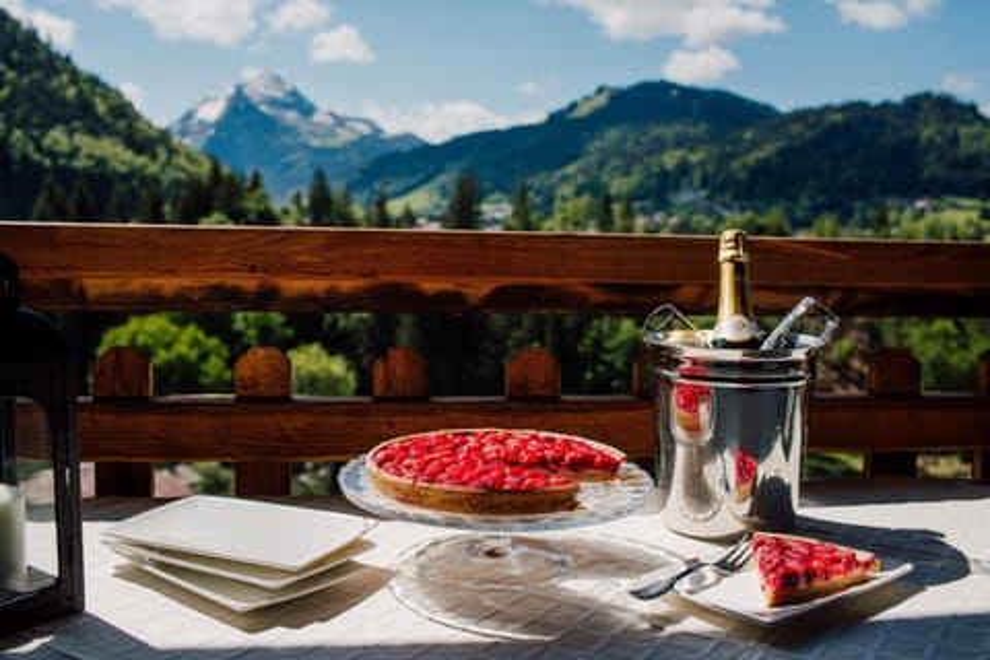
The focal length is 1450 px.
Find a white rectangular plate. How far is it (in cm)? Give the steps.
Pixel: (242, 531)
Opposite edges: (106, 531), (359, 535)
Apparent span = √((359 - 106)² + (535 - 531)²) = 253 px
True span ≈ 25.2 cm
Distance = focal length · true span / apparent span = 1450 · 25.2 / 253 = 144.4 cm
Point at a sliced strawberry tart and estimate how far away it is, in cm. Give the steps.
Pixel: (489, 469)
Opposite edges: (368, 471), (619, 467)
Apparent span = √((619 - 368)² + (471 - 467)²) = 251 px
True span ≈ 25.6 cm
Distance = focal length · true span / apparent span = 1450 · 25.6 / 251 = 147.9 cm
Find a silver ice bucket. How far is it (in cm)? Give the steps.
Pixel: (729, 432)
Opposite edges: (727, 537), (733, 349)
Apparent span = √((733 - 727)² + (537 - 349)²) = 188 px
True span ≈ 20.3 cm
Distance = focal length · true span / apparent span = 1450 · 20.3 / 188 = 156.6 cm
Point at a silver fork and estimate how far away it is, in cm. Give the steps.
Pixel: (696, 566)
Opposite edges: (634, 595), (751, 547)
Apparent span = √((751 - 634)² + (595 - 547)²) = 126 px
True span ≈ 12.4 cm
Distance = focal length · true span / apparent span = 1450 · 12.4 / 126 = 142.7 cm
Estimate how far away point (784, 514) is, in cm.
160.7
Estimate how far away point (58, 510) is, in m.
1.307
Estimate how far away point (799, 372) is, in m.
1.555
